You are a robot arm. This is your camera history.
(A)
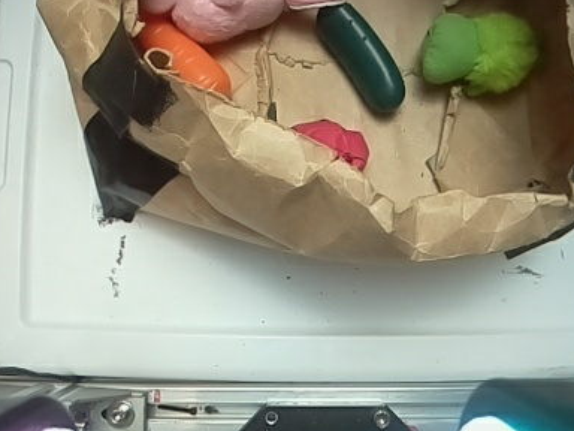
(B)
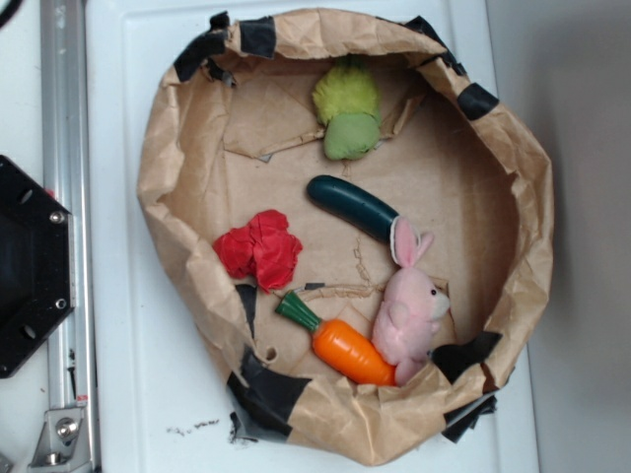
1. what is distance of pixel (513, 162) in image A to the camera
0.289 meters
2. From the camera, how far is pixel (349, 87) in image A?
0.299 meters
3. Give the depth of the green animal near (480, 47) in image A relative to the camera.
0.281 meters
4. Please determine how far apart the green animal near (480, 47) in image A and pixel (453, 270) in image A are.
0.125 meters
